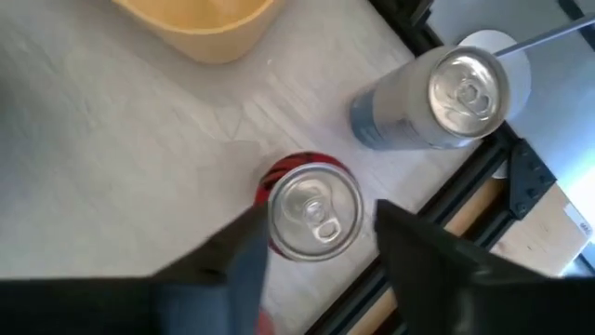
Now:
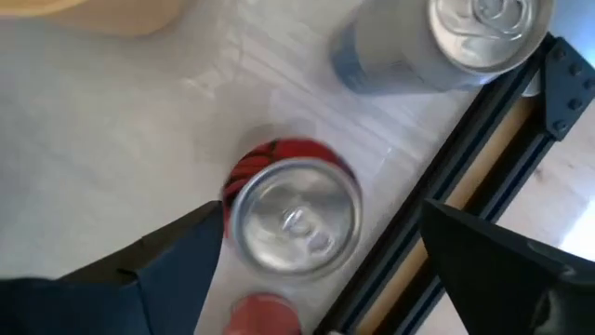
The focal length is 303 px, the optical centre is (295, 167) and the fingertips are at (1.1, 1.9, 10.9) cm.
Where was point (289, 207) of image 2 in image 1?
[311, 199]
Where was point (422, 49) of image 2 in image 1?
[421, 111]
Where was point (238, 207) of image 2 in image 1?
[275, 191]
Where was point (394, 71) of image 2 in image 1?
[399, 126]
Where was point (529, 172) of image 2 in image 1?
[493, 242]
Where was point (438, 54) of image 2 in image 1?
[431, 116]
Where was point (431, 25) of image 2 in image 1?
[429, 97]
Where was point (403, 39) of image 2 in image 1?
[408, 102]
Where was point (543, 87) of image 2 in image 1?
[509, 173]
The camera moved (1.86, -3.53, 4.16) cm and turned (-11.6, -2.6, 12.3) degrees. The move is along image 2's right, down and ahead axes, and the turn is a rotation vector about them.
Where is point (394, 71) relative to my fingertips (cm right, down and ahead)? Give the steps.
In image 1: (399, 126)
Lens distortion: small
Without the rotation = (399, 126) rotated by (11.6, 2.6, -12.3) degrees = (402, 35)
Shift in y = 35 − 71 = -36 px
Pixels from centre = 35 − 167 = -132 px
Depth = (focal length × move down − pixels from centre × move ahead) / shift = (303 × (-3.53) − (-132) × 4.16) / (-36) = (-1069.59 − (-549.12)) / (-36) = -520.47 / (-36) = 14.5 cm
Right of the camera = (x − centre x) × depth / focal length = (394 − 295) × 14.5 / 303 = 4.7 cm
Down from the camera = (y − centre y) × depth / focal length = (71 − 167) × 14.5 / 303 = -4.6 cm
Offset = (right, down, depth) − fingertips = (4.7, -4.6, 14.5) − (1.1, 1.9, 10.9) = (3.6, -6.5, 3.6) cm
Between the fingers? no
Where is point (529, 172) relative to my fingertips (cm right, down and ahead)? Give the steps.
In image 1: (493, 242)
Lens distortion: small
Without the rotation = (493, 242) rotated by (11.6, 2.6, -12.3) degrees = (515, 135)
Shift in y = 135 − 172 = -37 px
Pixels from centre = 135 − 167 = -32 px
Depth = (focal length × move down − pixels from centre × move ahead) / shift = (303 × (-3.53) − (-32) × 4.16) / (-37) = (-1069.59 − (-133.12)) / (-37) = -936.47 / (-37) = 25.3 cm
Right of the camera ≈ 19.8 cm
Down from the camera ≈ 0.4 cm
Offset = (right, down, depth) − fingertips = (19.8, 0.4, 25.3) − (1.1, 1.9, 10.9) = (18.7, -1.5, 14.4) cm
Between the fingers? no
